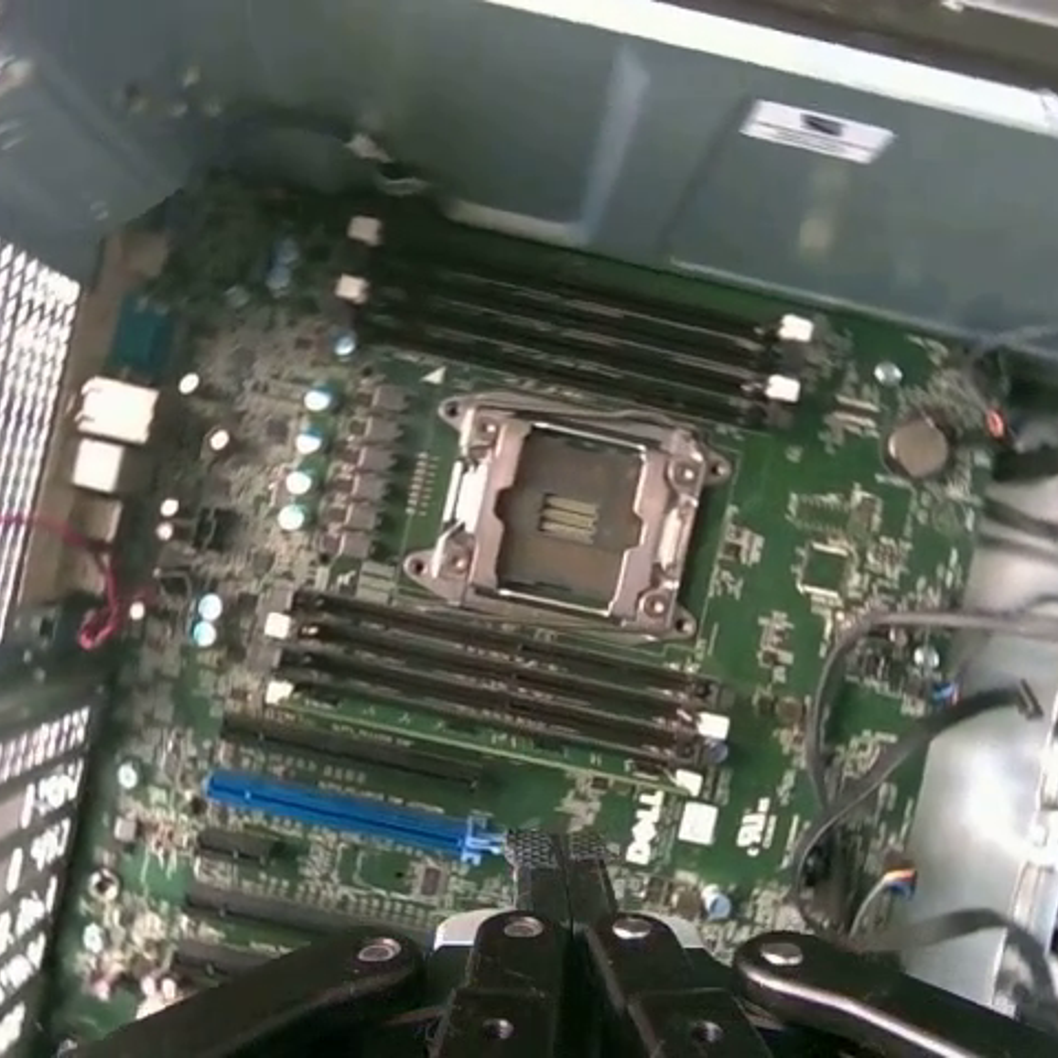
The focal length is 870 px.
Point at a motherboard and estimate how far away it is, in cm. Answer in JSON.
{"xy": [510, 527], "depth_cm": 30.3}
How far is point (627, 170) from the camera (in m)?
0.24
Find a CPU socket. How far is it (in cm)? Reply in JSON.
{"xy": [574, 501], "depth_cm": 30.5}
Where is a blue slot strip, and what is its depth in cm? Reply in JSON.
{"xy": [466, 838], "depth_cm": 29.3}
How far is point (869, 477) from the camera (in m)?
0.31
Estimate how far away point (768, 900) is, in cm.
30.7
